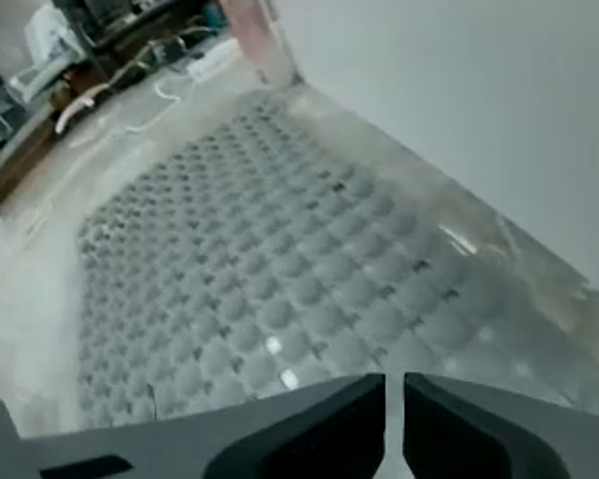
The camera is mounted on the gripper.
The mat at (254, 254) is how far from the camera (metres)? Reply in plain English. Answer: About 0.249 m.
Point (197, 161) is how far from the camera (metres)? Reply in plain English. Answer: About 0.413 m.
Point (598, 363) is how far from the camera (metres)? Reply in plain English. Answer: About 0.090 m.
Point (582, 52) is how far from the camera (metres)? Reply in plain English. Answer: About 0.064 m.
Point (416, 350) is how far from the camera (metres)? Reply in plain English. Answer: About 0.146 m.
Point (304, 10) is how far from the camera (metres)? Reply in plain English. Answer: About 0.301 m.
Give me the direct distance from the mat at (254, 254) to point (598, 363). (Unit: metres) Reply in plain English. Answer: Best guess: 0.249 m.
How far from the camera would you say point (205, 249) is (metres)? Reply in plain English. Answer: I'd estimate 0.285 m.
